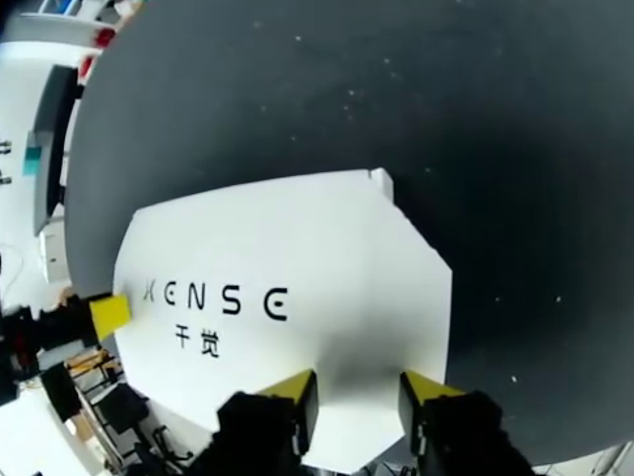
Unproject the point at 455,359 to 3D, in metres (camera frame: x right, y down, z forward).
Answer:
(0.083, 0.073, 0.137)

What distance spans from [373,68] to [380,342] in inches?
6.26

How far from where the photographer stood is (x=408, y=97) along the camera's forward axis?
0.140 meters

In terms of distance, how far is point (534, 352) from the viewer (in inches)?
4.52

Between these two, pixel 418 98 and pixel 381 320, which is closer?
pixel 381 320

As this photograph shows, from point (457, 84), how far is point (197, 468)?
205mm

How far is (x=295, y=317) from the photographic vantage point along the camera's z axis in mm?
123

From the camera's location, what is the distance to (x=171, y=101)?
23.6 centimetres

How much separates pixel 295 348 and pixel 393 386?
0.159 feet

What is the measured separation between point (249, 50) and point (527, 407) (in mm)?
346

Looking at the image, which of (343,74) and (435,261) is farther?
(343,74)

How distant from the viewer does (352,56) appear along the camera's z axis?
0.153 m

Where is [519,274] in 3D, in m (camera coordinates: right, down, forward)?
(0.111, 0.018, 0.120)

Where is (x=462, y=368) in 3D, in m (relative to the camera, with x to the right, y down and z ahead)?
(0.087, 0.079, 0.136)

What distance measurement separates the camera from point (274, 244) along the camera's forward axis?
133mm

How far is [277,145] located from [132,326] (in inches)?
6.83

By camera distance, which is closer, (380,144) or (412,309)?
(412,309)

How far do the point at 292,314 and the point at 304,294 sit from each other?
0.012 m

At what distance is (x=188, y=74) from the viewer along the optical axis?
0.224 meters

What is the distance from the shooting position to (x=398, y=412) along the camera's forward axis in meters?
0.098

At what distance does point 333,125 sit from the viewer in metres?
0.162
